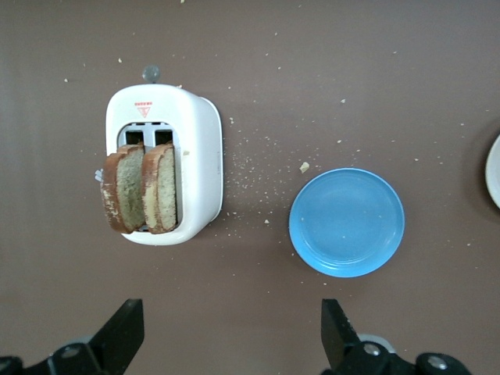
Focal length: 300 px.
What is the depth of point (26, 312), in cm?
65.7
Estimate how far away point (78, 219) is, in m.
0.609
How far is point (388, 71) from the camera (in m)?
0.508
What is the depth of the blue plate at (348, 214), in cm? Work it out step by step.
Physical size ≈ 19.8 cm
Edges: (289, 222), (404, 222)
Apparent size = 404 − 289 = 115 px
Depth = focal length × physical size ÷ apparent size = 300 × 19.8 ÷ 115 = 51.7 cm
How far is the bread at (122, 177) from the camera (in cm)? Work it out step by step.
Physical size ≈ 10.5 cm
Edges: (122, 146), (123, 232)
Apparent size = √((123 − 122)² + (232 − 146)²) = 86 px
Depth = focal length × physical size ÷ apparent size = 300 × 10.5 ÷ 86 = 36.6 cm
